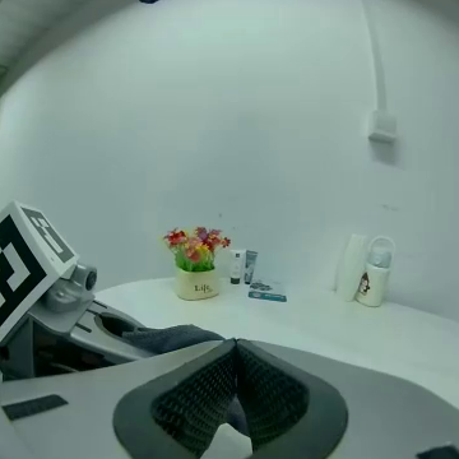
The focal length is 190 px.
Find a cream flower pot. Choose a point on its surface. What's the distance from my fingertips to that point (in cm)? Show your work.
Where the fingertips would meet: at (226, 340), depth ≈ 10.7 cm
Cream flower pot: at (191, 284), depth ≈ 49.6 cm
Forward = object depth − fingertip depth = 49.6 − 10.7 = 38.9 cm
Right of the fingertips ≈ -11.6 cm
Down from the fingertips ≈ 4.1 cm
Straight-line distance = √(forward² + right² + down²) = √(38.9² + (-11.6)² + 4.1²) = 40.8 cm
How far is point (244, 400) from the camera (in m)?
0.09
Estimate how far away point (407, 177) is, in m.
0.51
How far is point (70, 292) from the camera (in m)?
0.12
